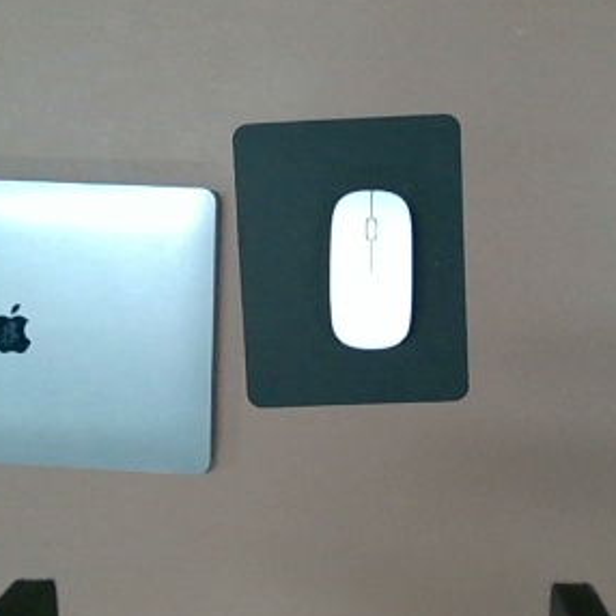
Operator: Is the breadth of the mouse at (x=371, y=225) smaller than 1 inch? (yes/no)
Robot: no
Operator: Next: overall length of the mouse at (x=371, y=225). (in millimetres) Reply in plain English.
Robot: Judging from the image, the mouse at (x=371, y=225) is about 115 millimetres long.
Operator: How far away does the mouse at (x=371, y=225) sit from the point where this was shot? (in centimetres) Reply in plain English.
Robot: The range from the camera to the mouse at (x=371, y=225) is 59.5 centimetres.
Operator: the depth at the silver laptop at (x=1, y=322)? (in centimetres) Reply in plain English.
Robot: The distance between the lens and the silver laptop at (x=1, y=322) is 61.5 centimetres.
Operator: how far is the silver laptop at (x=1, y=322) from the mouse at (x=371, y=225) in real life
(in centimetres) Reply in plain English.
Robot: The silver laptop at (x=1, y=322) lies at a distance from the mouse at (x=371, y=225) of about 28.3 centimetres.
